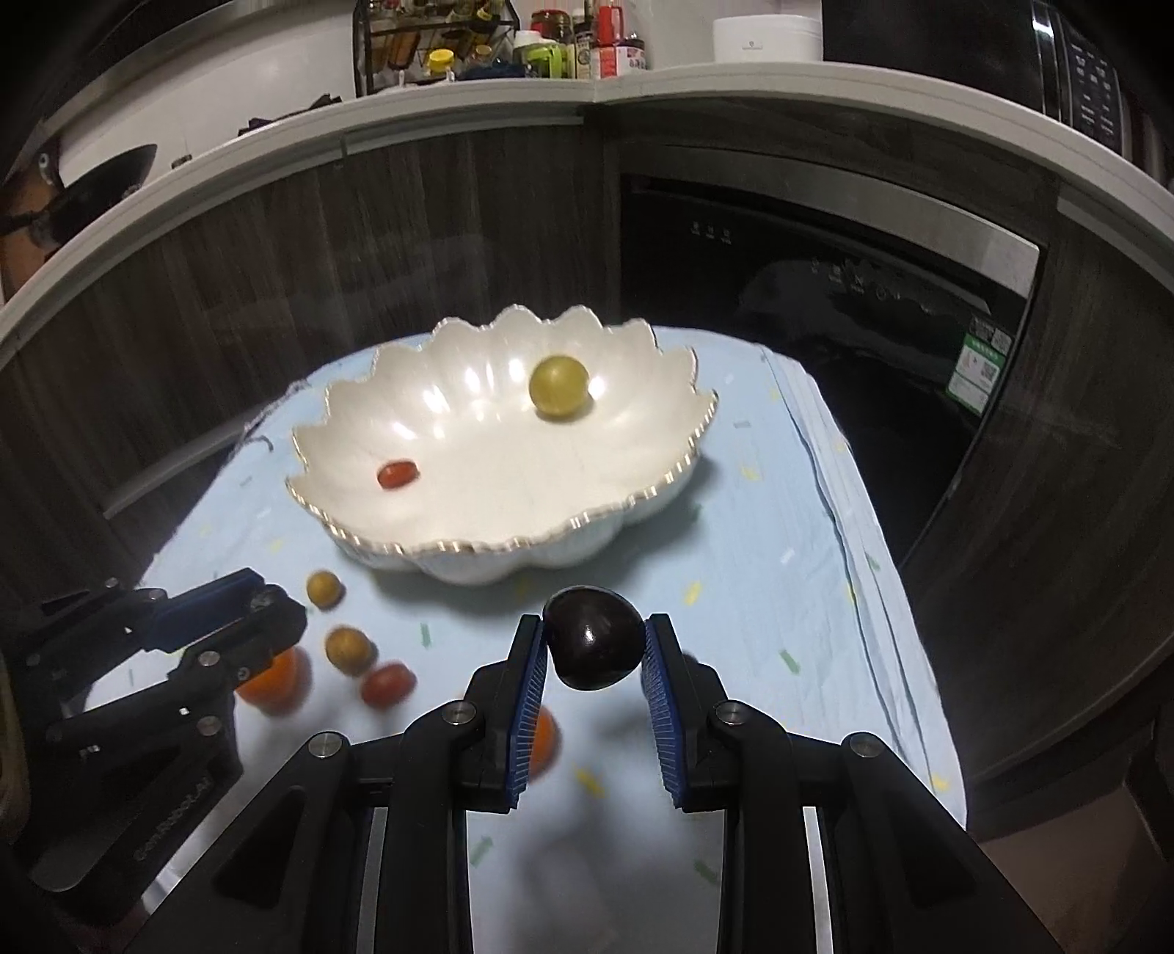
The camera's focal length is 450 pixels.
Operator: quick one: x, y, z of the dark cherry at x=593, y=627 from the camera in inches? axes x right, y down, z forward.
Robot: (0.0, 1.2, 4.3)
Operator: xyz of the black dishwasher relative to the camera, in inches, axes x right, y down, z forward.
Robot: (12.2, -6.4, 13.2)
